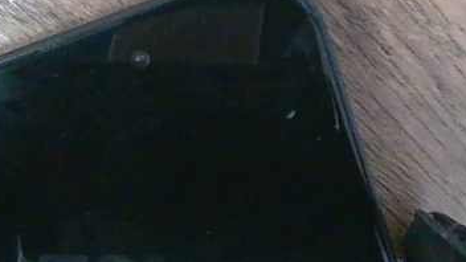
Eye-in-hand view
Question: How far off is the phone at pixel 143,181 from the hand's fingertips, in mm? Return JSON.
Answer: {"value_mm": 19}

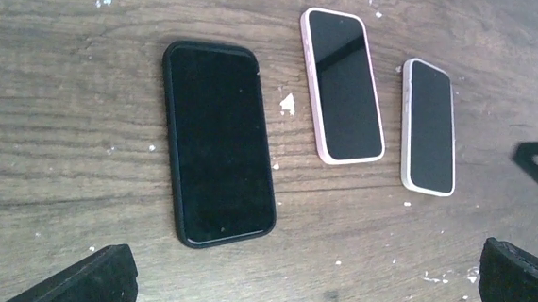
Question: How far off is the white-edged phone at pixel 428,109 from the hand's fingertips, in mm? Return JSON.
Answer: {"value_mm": 358}

